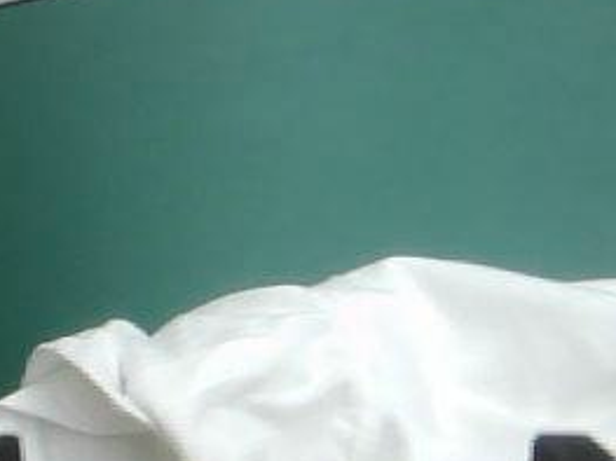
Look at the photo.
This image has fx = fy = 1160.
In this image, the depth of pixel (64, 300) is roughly 0.43 meters.
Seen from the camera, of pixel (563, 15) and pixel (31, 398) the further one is pixel (563, 15).
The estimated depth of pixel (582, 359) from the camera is 0.40 meters.
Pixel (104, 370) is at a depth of 0.37 meters.
